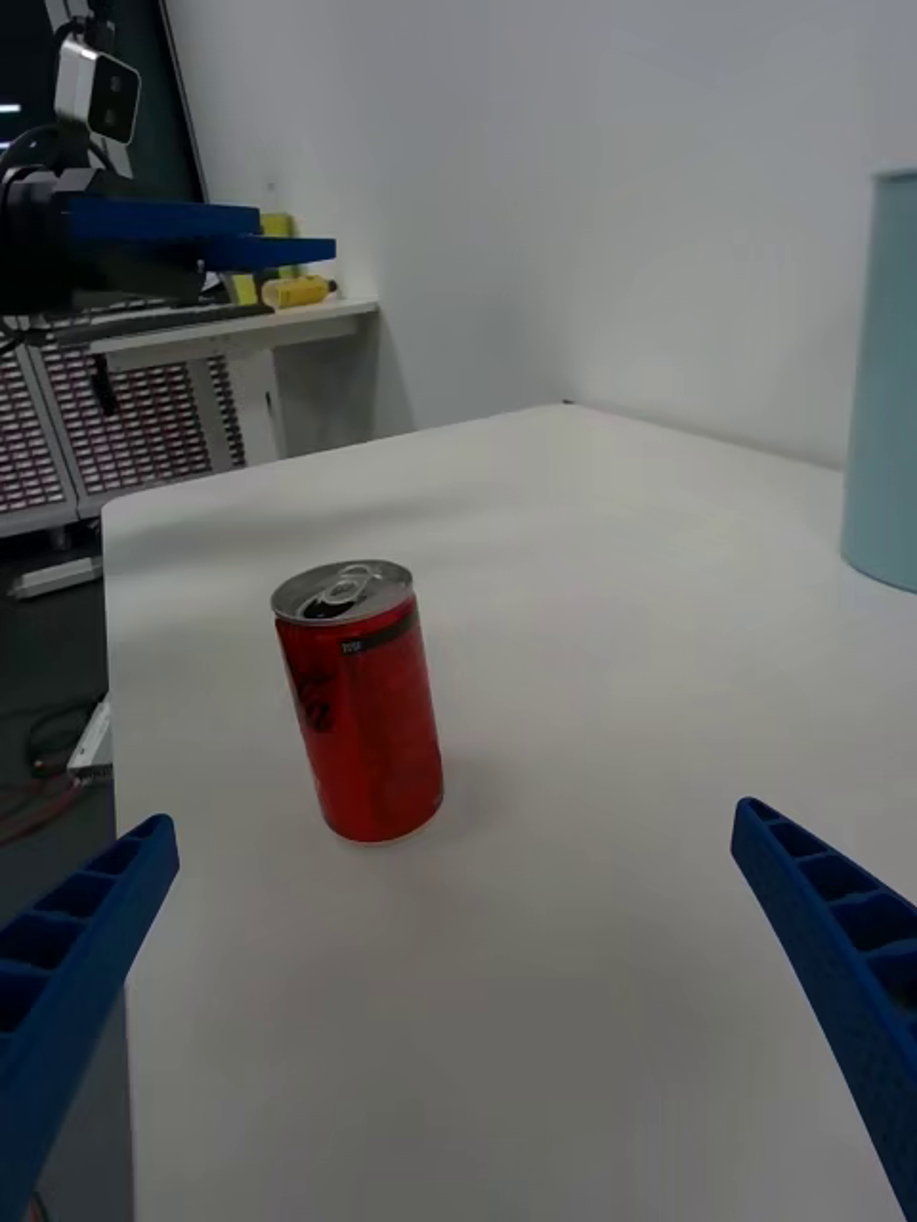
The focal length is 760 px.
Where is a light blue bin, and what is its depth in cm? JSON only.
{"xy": [879, 506], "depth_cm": 44.2}
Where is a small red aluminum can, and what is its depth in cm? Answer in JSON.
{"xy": [354, 652], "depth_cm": 25.9}
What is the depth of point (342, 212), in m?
1.66
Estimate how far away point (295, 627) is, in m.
0.26
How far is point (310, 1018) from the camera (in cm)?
23.2
